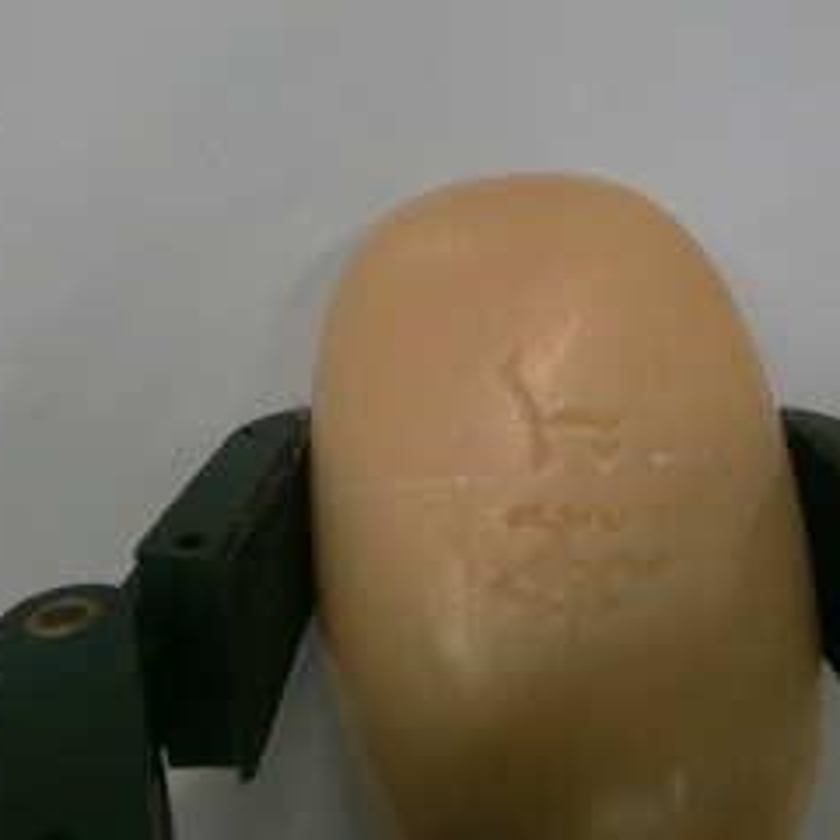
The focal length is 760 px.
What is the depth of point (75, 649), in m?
0.061
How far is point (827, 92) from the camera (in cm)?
12.6
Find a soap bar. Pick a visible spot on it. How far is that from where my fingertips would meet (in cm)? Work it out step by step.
Where the fingertips would meet: at (534, 463), depth ≈ 11.2 cm
Soap bar: at (565, 596), depth ≈ 7.1 cm
Ahead = object depth - fingertip depth = 7.1 - 11.2 = -4.1 cm
Right of the fingertips ≈ -0.1 cm
Down from the fingertips ≈ 1.0 cm
Distance = √(ahead² + right² + down²) = √((-4.1)² + (-0.1)² + 1.0²) = 4.2 cm
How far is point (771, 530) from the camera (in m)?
0.077
